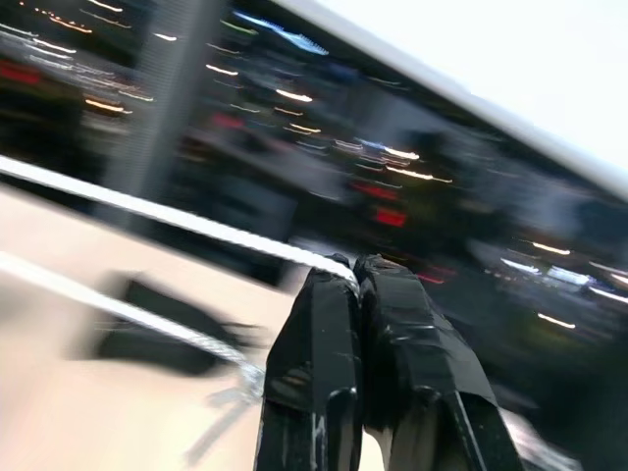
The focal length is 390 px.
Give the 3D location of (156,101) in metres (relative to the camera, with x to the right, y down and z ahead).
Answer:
(-0.324, -0.285, 0.816)

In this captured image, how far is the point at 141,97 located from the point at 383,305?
911 millimetres

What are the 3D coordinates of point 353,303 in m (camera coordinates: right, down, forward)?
(0.009, 0.013, 0.075)

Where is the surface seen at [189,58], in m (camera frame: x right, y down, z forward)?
(-0.254, -0.378, 0.819)

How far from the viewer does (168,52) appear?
81.6 centimetres

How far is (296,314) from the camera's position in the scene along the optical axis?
0.07 m

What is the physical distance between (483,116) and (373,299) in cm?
93.8

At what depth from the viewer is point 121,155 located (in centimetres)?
82.3

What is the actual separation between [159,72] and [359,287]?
886 millimetres

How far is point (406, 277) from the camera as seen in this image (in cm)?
7.9

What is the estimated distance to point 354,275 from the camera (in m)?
0.08

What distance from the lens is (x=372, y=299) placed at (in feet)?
0.24

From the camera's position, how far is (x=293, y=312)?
7.0cm

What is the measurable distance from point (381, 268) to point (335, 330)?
0.02m

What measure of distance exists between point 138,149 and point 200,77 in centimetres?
21.0

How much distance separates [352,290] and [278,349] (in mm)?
21

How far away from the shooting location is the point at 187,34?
0.81 meters

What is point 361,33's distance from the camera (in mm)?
802
